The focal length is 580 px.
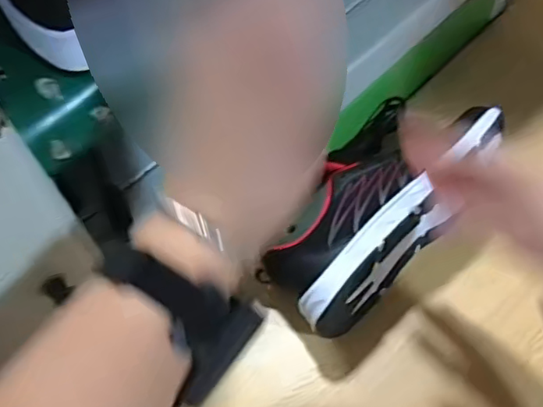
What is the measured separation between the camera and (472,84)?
0.689m

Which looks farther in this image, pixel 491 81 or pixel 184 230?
pixel 491 81

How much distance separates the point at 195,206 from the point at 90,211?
0.184 metres

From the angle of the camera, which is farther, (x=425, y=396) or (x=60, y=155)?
(x=425, y=396)

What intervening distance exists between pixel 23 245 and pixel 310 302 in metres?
0.229

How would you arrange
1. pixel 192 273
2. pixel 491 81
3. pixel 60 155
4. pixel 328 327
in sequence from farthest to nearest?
pixel 491 81
pixel 328 327
pixel 60 155
pixel 192 273

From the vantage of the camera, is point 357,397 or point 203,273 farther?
point 357,397

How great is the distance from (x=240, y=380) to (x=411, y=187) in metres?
0.216

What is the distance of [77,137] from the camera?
369 mm

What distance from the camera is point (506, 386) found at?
48.4 centimetres

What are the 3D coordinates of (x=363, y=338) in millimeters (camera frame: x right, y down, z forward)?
(82, 120, 514)

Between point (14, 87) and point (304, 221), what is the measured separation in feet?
0.851

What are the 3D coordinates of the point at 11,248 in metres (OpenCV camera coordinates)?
(-0.148, 0.025, 0.329)

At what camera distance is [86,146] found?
0.375 metres

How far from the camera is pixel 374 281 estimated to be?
491mm

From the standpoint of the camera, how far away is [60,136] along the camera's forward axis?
36.3 centimetres

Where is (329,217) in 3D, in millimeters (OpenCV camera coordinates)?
(50, 12, 495)

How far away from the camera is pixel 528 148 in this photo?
0.593 m

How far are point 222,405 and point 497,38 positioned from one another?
0.528 metres

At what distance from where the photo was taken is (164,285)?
270mm

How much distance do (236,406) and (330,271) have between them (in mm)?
136

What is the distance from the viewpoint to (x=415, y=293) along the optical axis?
0.528 meters

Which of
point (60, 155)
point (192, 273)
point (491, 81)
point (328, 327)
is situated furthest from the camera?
point (491, 81)
